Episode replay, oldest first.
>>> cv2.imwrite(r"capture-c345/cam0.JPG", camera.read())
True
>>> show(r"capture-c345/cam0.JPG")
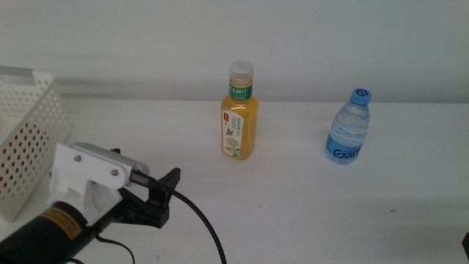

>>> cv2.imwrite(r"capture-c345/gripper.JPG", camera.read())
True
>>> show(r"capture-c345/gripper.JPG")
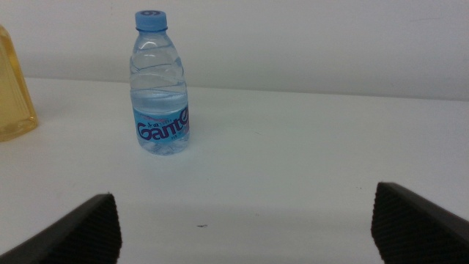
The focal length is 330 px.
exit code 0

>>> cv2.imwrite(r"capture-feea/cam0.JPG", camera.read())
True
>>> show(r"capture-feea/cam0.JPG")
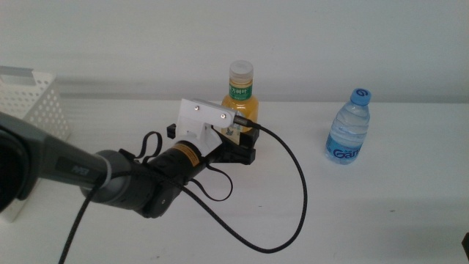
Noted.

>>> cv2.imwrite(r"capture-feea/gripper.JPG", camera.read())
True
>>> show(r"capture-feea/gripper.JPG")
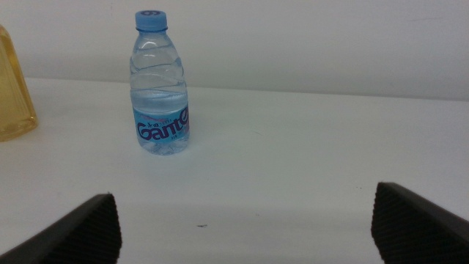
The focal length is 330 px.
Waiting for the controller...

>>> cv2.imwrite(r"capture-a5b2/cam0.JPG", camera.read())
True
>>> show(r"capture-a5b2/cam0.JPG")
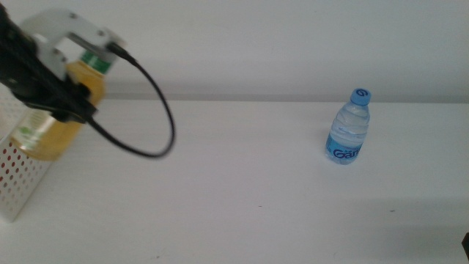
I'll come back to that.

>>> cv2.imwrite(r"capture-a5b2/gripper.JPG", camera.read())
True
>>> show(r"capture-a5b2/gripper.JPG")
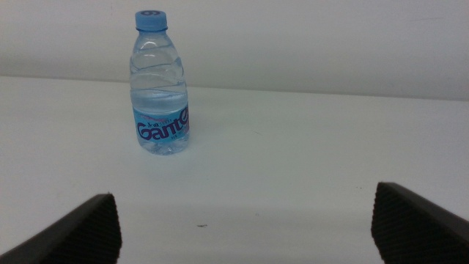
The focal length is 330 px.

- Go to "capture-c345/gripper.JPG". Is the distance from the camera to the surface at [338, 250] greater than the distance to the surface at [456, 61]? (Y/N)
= N
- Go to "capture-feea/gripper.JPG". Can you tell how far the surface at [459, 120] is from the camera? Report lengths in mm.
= 539
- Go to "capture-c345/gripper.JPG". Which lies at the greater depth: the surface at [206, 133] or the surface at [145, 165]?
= surface at [206, 133]
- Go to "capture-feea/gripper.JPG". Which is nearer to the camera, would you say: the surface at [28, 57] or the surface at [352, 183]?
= surface at [352, 183]
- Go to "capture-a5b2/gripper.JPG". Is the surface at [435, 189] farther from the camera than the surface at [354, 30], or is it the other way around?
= surface at [354, 30]
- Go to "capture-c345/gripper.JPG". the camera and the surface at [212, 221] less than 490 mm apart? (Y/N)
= Y
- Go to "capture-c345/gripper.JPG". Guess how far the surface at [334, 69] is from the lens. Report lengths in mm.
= 629
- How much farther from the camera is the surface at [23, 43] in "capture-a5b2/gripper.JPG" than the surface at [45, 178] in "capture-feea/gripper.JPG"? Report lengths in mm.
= 239
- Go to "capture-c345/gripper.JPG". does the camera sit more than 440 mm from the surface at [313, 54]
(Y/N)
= Y
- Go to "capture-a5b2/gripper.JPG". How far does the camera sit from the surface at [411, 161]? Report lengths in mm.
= 435
